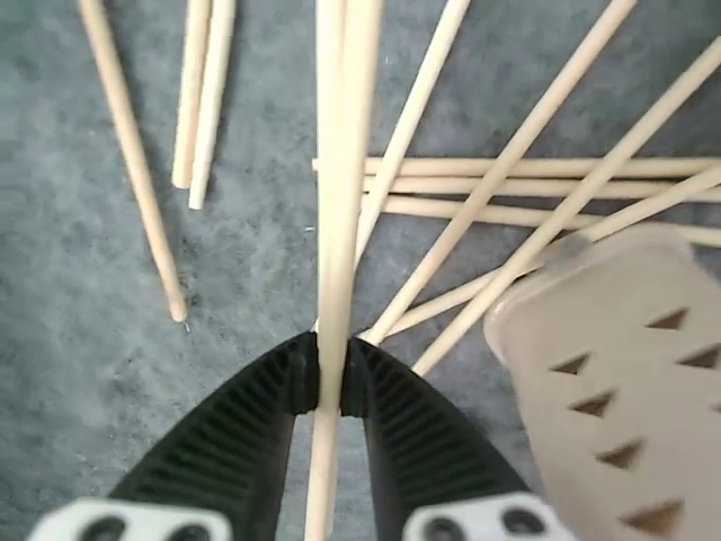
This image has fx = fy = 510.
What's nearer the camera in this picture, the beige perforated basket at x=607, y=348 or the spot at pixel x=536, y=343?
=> the beige perforated basket at x=607, y=348
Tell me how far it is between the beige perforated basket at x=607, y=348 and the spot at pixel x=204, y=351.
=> approximately 0.142 metres
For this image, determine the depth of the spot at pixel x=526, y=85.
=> approximately 0.157 metres
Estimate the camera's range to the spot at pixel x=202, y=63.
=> approximately 0.155 metres
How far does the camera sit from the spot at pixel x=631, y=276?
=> approximately 0.154 metres
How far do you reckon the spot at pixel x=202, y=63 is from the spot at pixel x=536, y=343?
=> approximately 0.135 metres
